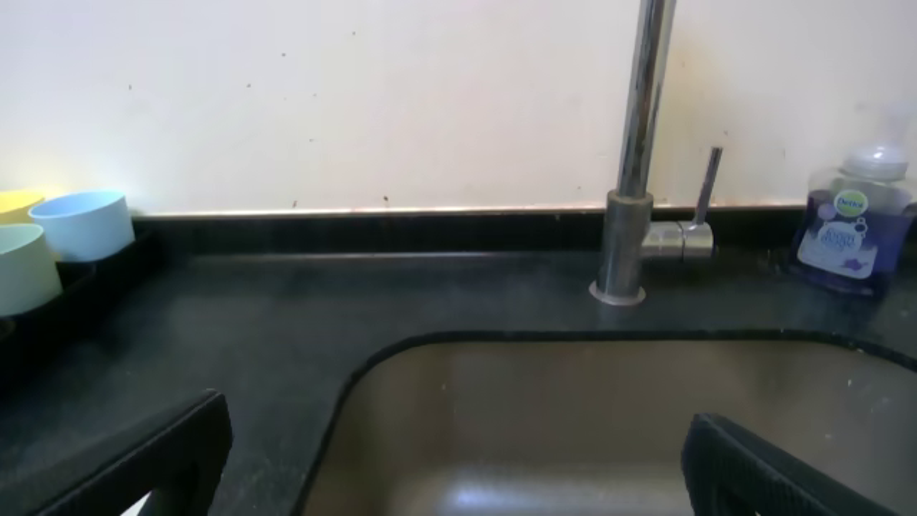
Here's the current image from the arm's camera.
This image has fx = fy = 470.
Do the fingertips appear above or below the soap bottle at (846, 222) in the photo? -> Below
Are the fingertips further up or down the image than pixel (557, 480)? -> Up
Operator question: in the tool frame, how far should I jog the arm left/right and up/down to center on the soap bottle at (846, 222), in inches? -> Right by 12.6 inches and down by 3.1 inches
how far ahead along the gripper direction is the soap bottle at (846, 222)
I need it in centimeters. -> 29.4 centimeters
